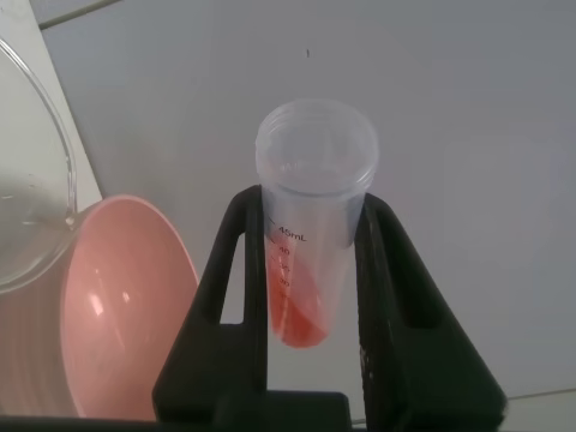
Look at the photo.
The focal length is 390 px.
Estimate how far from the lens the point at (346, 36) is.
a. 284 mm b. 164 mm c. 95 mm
a
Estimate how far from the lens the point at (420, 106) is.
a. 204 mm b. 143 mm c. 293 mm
c
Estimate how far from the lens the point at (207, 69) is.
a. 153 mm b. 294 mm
b
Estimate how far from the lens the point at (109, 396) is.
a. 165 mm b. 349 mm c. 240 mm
c
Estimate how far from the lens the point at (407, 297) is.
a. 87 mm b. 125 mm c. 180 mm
a
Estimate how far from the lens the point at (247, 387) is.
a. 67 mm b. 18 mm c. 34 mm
a
